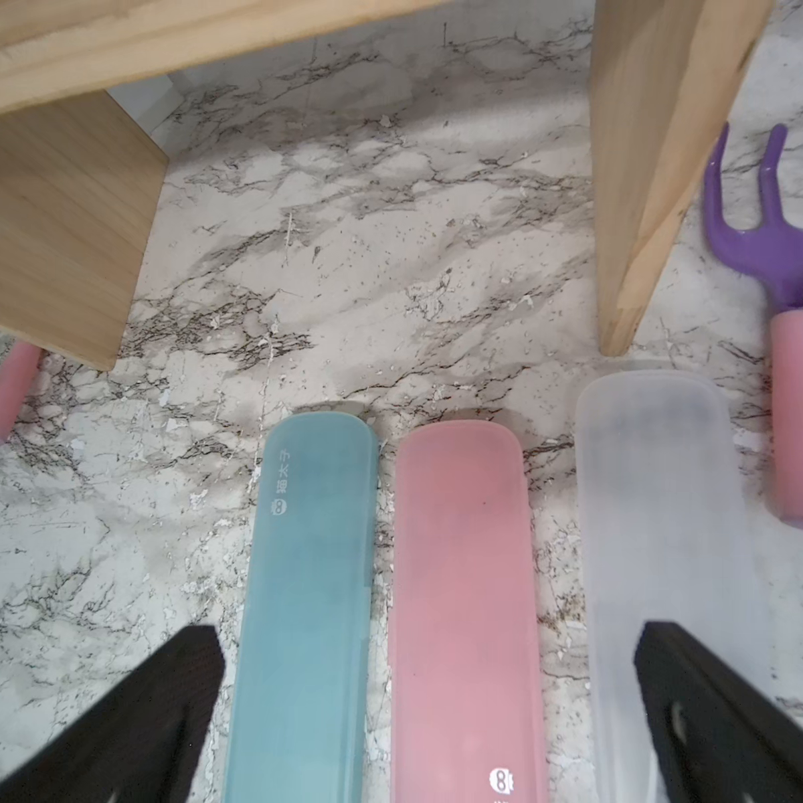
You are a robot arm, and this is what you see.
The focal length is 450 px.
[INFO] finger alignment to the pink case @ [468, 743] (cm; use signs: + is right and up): [2, -16]
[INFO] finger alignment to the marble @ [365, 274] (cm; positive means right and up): [-4, 2]
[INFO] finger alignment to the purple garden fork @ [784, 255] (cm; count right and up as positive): [20, 4]
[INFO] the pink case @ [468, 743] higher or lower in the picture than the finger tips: lower
